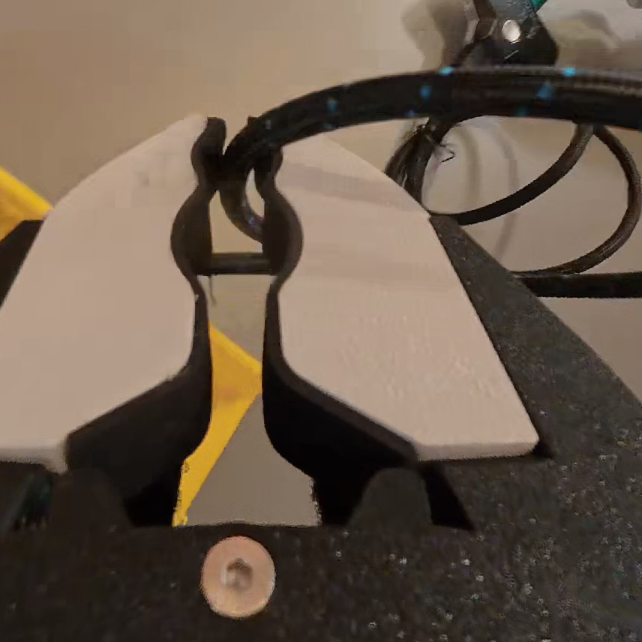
(1) Quick one: depth of the point at x=314, y=230? Report lengths in cm.
Solution: The range from the camera to the point at x=314, y=230 is 9.2 cm.
(2) Say whether the point at x=432, y=415 is located less than 3 cm from the camera that shot this.
Solution: no
(3) Say the depth of the point at x=613, y=476. Report lengths in cm.
Solution: The distance between the camera and the point at x=613, y=476 comes out to 7.1 cm.
